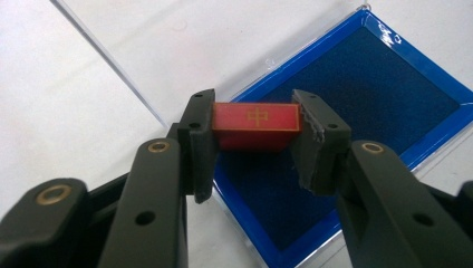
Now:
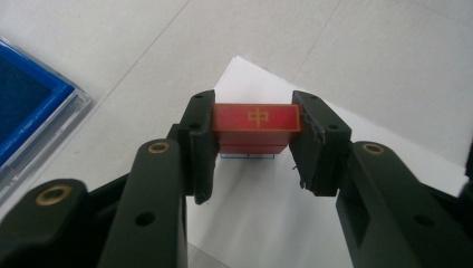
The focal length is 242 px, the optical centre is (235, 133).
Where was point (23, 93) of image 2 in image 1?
[426, 97]
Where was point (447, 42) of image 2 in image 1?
out of view
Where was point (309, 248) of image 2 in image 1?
out of view
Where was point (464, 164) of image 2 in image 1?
out of view
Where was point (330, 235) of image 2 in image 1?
out of view
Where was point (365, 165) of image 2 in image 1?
on the gripper
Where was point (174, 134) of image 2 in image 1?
on the gripper
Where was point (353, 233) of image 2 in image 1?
on the gripper
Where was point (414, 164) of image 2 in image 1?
out of view
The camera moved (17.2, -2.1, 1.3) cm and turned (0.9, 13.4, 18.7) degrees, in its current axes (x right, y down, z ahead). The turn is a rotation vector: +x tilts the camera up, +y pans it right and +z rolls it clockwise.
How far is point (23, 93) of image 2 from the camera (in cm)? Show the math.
In image 1: (426, 97)
Lens distortion: small
With the camera's turn undone = (426, 97) rotated by (-0.9, -13.4, -18.7) degrees = (330, 62)
Shift in x = 330 - 23 = 307 px
Pixels from centre = 330 - 235 = 95 px
Depth = (focal length * move right - pixels from centre * move ahead) / shift = (242 * 17.2 - 95 * 1.3) / 307 = (4162.4 - 123.5) / 307 = 4038.9 / 307 = 13.2 cm
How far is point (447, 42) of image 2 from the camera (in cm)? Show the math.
In image 1: out of view, so can't triangulate
Depth: about 16.2 cm
